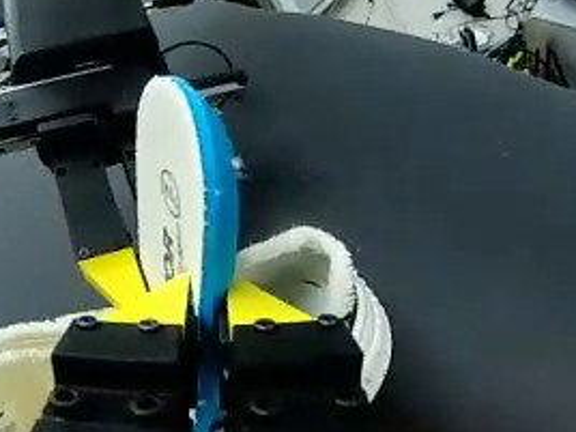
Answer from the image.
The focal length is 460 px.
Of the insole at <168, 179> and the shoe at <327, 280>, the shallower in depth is the insole.
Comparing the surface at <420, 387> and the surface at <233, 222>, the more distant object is the surface at <420, 387>.
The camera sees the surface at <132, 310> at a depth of ten centimetres.
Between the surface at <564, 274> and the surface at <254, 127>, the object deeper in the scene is the surface at <254, 127>.
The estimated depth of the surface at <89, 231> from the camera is fifteen centimetres.
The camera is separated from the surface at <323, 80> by thirty centimetres.
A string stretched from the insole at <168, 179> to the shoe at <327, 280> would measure eight centimetres.
